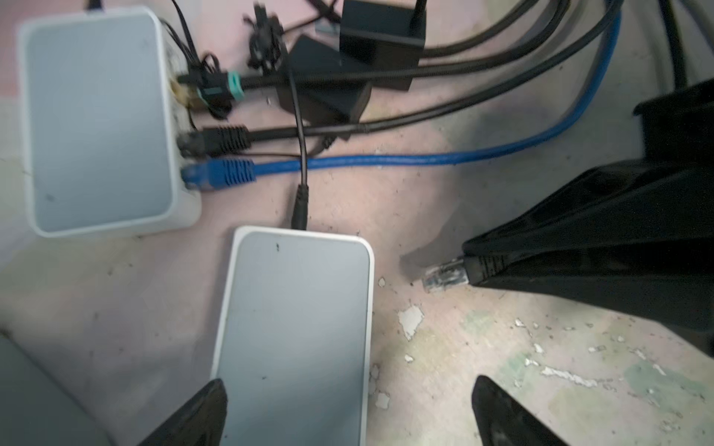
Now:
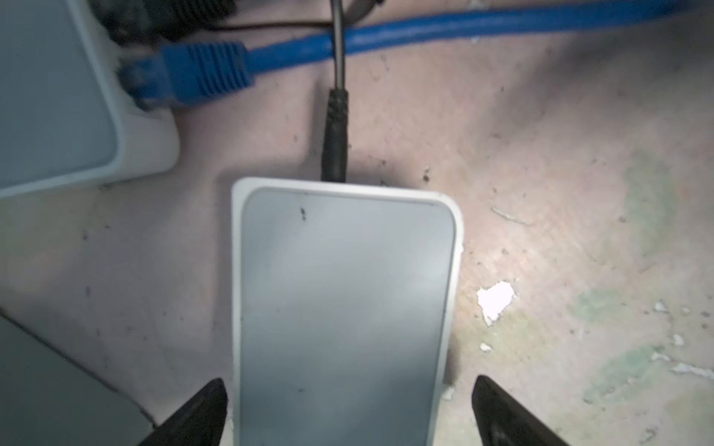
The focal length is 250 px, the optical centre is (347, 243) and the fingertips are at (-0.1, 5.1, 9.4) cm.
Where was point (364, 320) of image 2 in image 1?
[314, 319]
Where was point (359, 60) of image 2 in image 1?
[316, 173]
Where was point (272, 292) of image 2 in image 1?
[251, 299]
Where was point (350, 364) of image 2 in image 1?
[302, 354]
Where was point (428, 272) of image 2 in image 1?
[355, 286]
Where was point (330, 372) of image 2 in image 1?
[287, 361]
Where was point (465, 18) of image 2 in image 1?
[373, 157]
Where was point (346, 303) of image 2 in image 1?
[302, 307]
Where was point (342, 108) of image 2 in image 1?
[305, 194]
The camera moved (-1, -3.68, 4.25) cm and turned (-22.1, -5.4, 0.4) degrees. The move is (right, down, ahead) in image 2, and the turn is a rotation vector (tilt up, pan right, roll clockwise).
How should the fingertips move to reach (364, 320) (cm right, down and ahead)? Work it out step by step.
Same point in image 1: (314, 319)
Lens distortion: small
Corrected for the turn = (314, 319) rotated by (22.1, 5.4, -0.4) degrees = (339, 220)
Disparity in y = 220 - 320 = -100 px
Pixels from centre = 220 - 243 = -23 px
Depth = (focal length * move down - pixels from centre * move ahead) / disparity = (250 * (-3.68) - (-23) * 4.25) / (-100) = (-920 - (-97.75)) / (-100) = -822.25 / (-100) = 8.2 cm
Right of the camera = (x - centre x) * depth / focal length = (364 - 347) * 8.2 / 250 = 0.6 cm
Down from the camera = (y - centre y) * depth / focal length = (320 - 243) * 8.2 / 250 = 2.5 cm
Offset = (right, down, depth) - fingertips = (0.6, 2.5, 8.2) - (-0.1, 5.1, 9.4) = (0.7, -2.6, -1.2) cm
Between the fingers? no
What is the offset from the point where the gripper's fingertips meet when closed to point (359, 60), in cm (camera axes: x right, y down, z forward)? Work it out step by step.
Same point in image 1: (316, 173)
Lens distortion: small
Corrected for the turn = (316, 173) rotated by (22.1, 5.4, -0.4) degrees = (335, 51)
Disparity in x = 335 - 359 = -24 px
Pixels from centre = 335 - 347 = -12 px
Depth = (focal length * move right - pixels from centre * move ahead) / disparity = (250 * (-1) - (-12) * 4.25) / (-24) = (-250 - (-51)) / (-24) = -199 / (-24) = 8.3 cm
Right of the camera: about 0.4 cm
Down from the camera: about -5.7 cm
Offset = (right, down, depth) - fingertips = (0.4, -5.7, 8.3) - (-0.1, 5.1, 9.4) = (0.5, -10.8, -1.1) cm
Between the fingers? no
